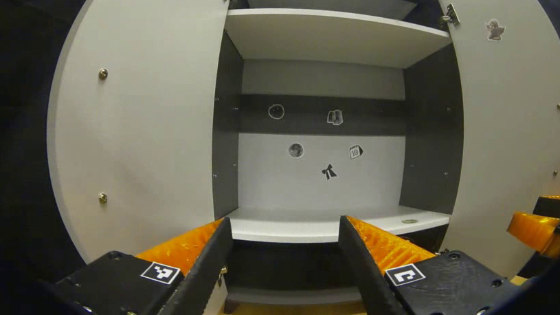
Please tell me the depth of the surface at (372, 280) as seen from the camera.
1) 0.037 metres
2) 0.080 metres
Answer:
2) 0.080 metres
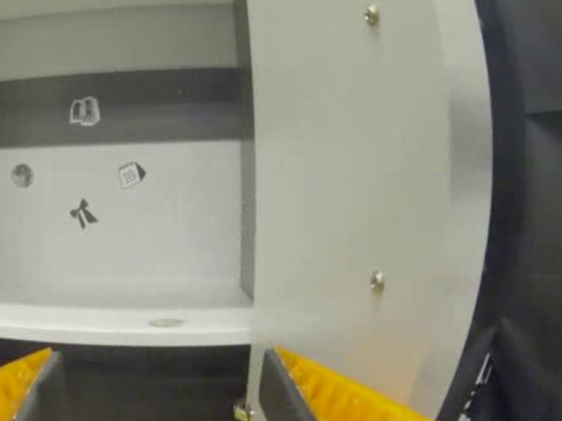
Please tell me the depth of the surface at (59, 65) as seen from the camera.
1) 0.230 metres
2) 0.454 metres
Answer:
2) 0.454 metres
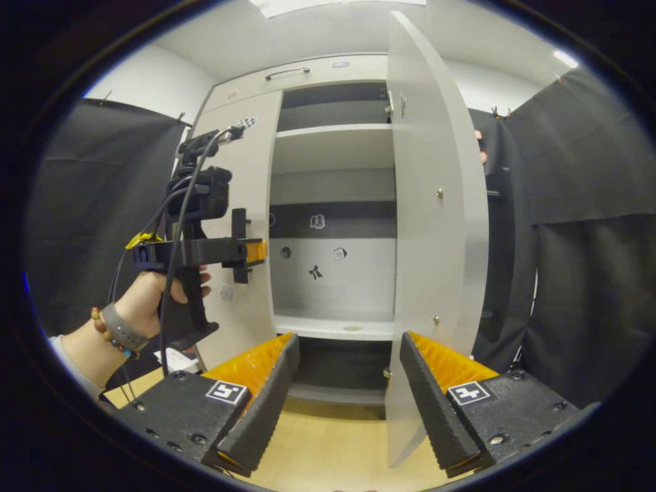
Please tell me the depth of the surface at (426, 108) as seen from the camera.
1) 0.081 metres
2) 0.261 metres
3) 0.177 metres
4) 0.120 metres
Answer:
4) 0.120 metres
